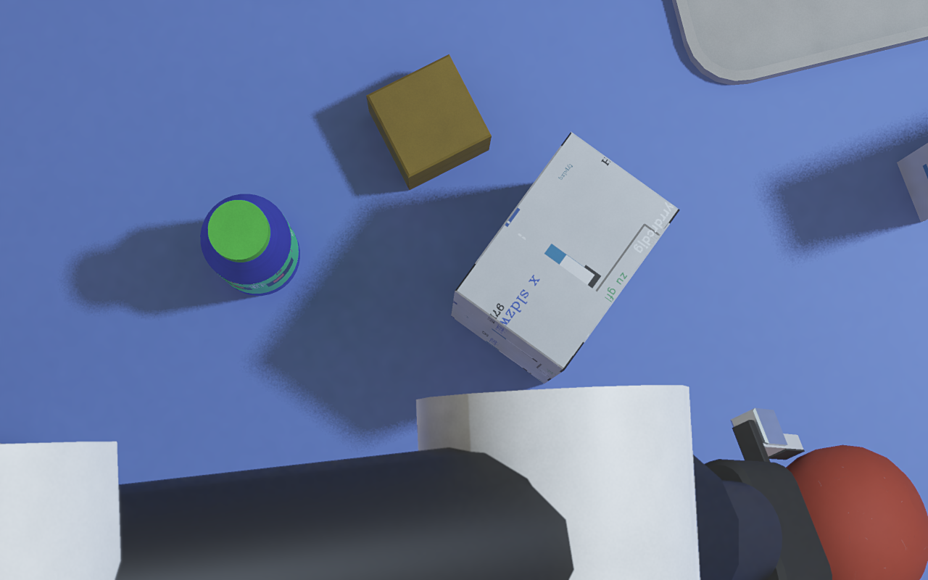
The estimated depth of the spot at (831, 61) from the camera is 107.3 centimetres.
Measured from the camera, the spot at (780, 45) is 107.8 centimetres away.
The spot at (251, 206) appears at a camera distance of 95.1 centimetres.
The bottle at (250, 244) sits 94.9 centimetres from the camera.
The block at (429, 122) is farther from the camera than the spot at (526, 469) by 39.3 centimetres.
The spot at (631, 241) and the spot at (501, 201) differ in depth, and the closer of them is the spot at (631, 241).
